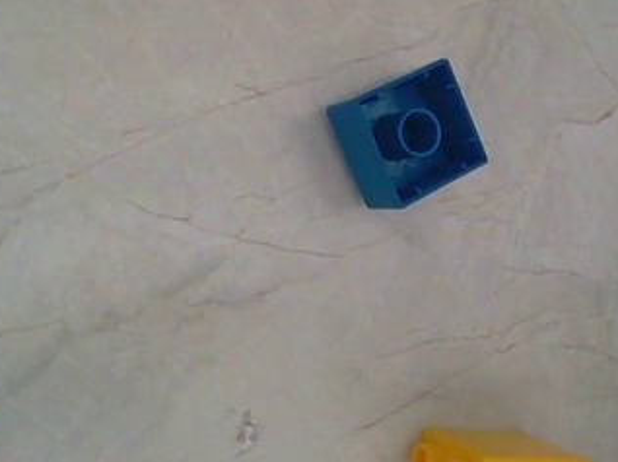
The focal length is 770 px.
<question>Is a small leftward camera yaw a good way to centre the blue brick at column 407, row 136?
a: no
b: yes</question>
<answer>a: no</answer>
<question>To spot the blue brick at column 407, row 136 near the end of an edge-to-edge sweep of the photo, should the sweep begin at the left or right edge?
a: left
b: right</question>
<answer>a: left</answer>
